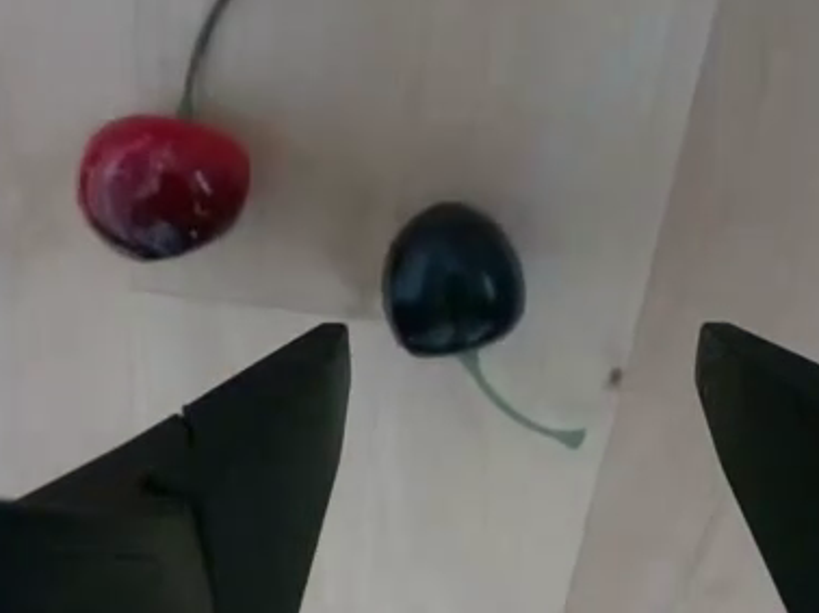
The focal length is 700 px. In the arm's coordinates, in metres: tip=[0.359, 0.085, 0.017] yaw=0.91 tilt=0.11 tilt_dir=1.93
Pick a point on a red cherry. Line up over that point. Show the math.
Red cherry: pixel (163, 185)
Where the gripper would land: (524, 338)
Error right in the image ≈ -0.056 m
Error up in the image ≈ 0.028 m
Image right, in the arm's axes = (cos(yaw), sin(yaw)) = (cos(0.91), sin(0.91)) = (0.614, 0.790)
Image up, in the arm's axes = (-sin(yaw), cos(yaw)) = (-0.790, 0.614)
Move = error right * image right + error up * image up = -0.056 * (0.614, 0.790) + 0.028 * (-0.790, 0.614) = (-0.057, -0.027) m
New position = tip + move = (0.359, 0.085) + (-0.057, -0.027) = (0.302, 0.058) m
Length of the move = sqrt((-0.057)^2 + (-0.027)^2) = 0.063 m
Lined up to begin with (within 0.02 m)? 0.063 >= 0.02, so no
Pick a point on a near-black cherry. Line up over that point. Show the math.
Near-black cherry: pixel (451, 278)
Where the gripper would land: (524, 338)
Error right in the image ≈ -0.012 m
Error up in the image ≈ 0.012 m
Image right, in the arm's axes = (cos(yaw), sin(yaw)) = (cos(0.91), sin(0.91)) = (0.614, 0.790)
Image up, in the arm's axes = (-sin(yaw), cos(yaw)) = (-0.790, 0.614)
Move = error right * image right + error up * image up = -0.012 * (0.614, 0.790) + 0.012 * (-0.790, 0.614) = (-0.017, -0.002) m
New position = tip + move = (0.359, 0.085) + (-0.017, -0.002) = (0.342, 0.083) m
Length of the move = sqrt((-0.017)^2 + (-0.002)^2) = 0.017 m
Lined up to begin with (within 0.02 m)? 0.017 < 0.02, so yes
